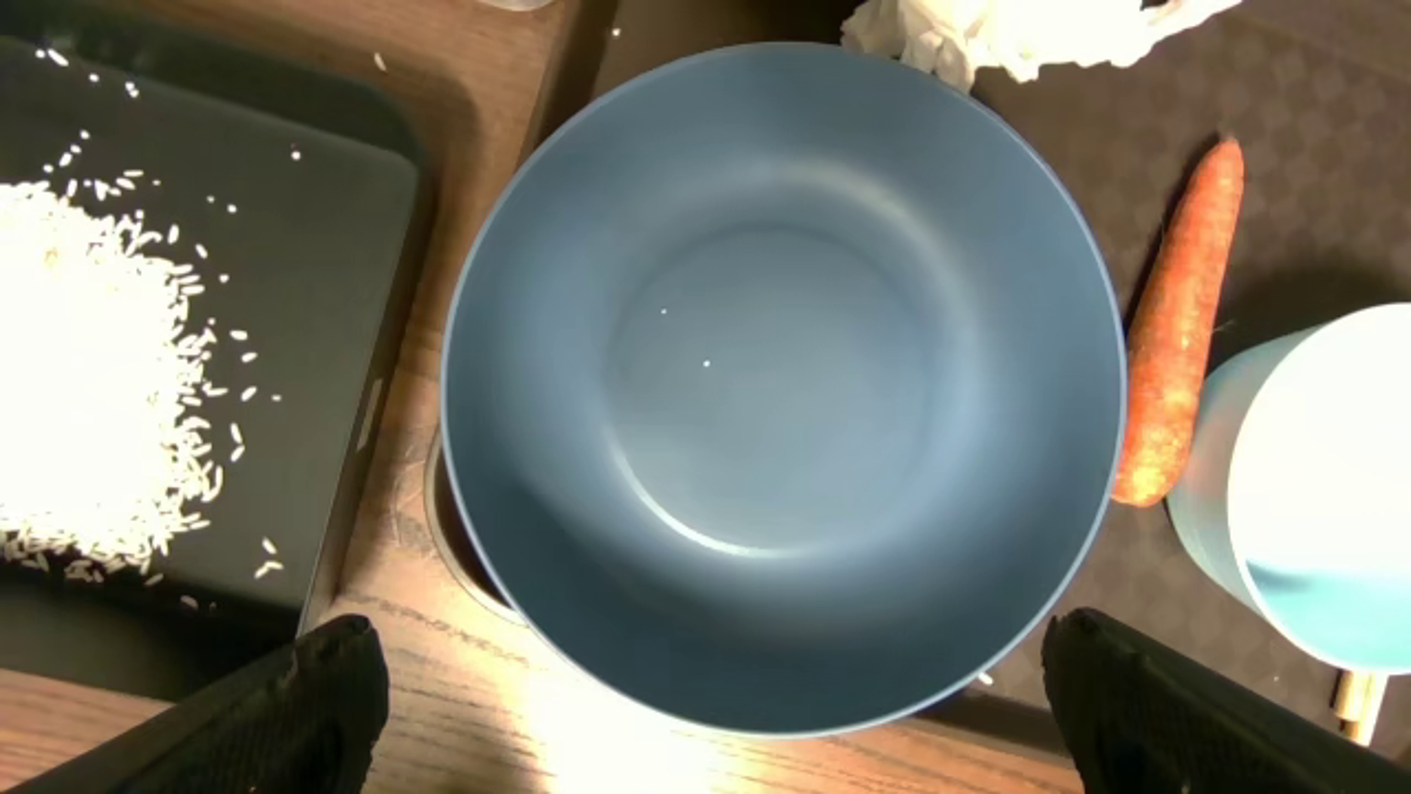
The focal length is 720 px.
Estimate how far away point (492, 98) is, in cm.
24.4
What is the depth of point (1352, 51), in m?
0.266
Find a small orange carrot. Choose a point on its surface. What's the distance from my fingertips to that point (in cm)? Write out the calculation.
Where the fingertips would meet: pixel (703, 652), depth ≈ 9.5 cm
Small orange carrot: pixel (1173, 327), depth ≈ 24.4 cm
Ahead = object depth - fingertip depth = 24.4 - 9.5 = 14.9 cm
Right of the fingertips ≈ 16.0 cm
Down from the fingertips ≈ -5.8 cm
Distance = √(ahead² + right² + down²) = √(14.9² + 16.0² + (-5.8)²) = 22.6 cm
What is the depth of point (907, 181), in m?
0.237
